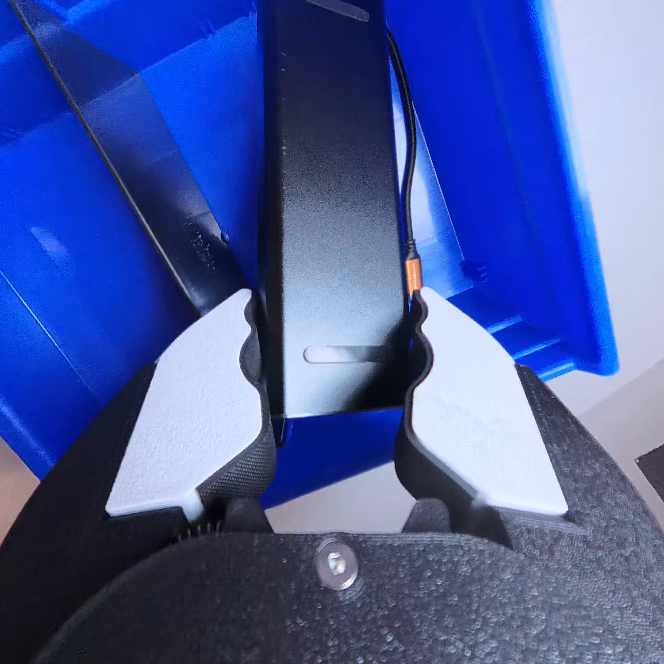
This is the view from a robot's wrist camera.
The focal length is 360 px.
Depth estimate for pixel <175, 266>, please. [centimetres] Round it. 14
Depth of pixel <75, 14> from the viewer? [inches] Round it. 5
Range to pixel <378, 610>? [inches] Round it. 2
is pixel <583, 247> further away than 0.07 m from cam Yes
